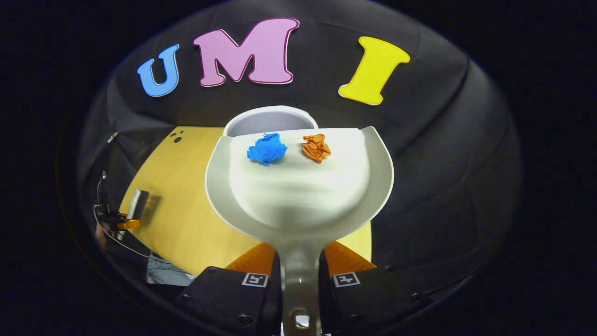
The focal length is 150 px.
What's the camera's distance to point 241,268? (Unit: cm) 7.6 centimeters.
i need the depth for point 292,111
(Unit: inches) 15.0 inches.
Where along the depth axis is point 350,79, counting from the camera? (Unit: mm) 342 millimeters.
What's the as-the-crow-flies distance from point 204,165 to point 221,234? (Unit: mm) 297 millimeters.
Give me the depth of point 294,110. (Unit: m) 0.378 meters.
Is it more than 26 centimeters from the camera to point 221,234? Yes.
